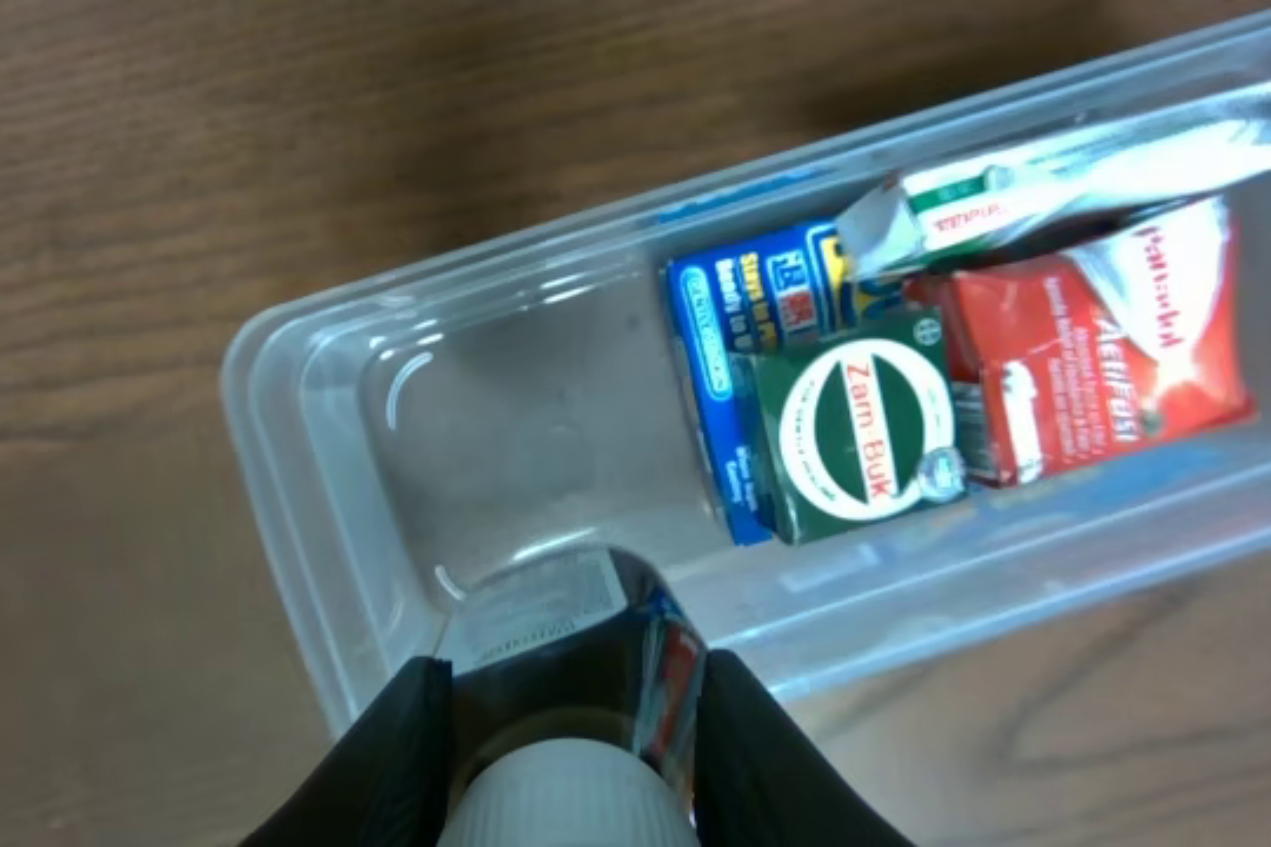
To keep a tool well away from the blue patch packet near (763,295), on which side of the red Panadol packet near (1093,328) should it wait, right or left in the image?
right
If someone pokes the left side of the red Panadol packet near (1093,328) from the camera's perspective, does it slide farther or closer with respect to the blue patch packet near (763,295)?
farther
